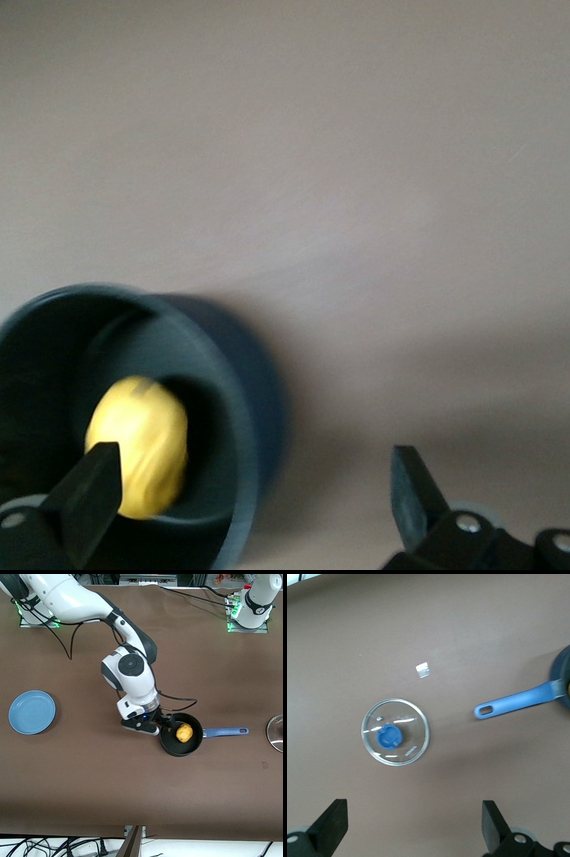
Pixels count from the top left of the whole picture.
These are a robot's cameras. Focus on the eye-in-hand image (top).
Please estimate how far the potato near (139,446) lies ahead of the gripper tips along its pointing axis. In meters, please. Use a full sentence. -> Measured along the approach axis, the fingertips are short of the potato near (139,446) by 0.094 m.
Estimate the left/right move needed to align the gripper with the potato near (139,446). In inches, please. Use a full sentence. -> Measured left/right from the fingertips, the potato near (139,446) sits 2.9 in left.
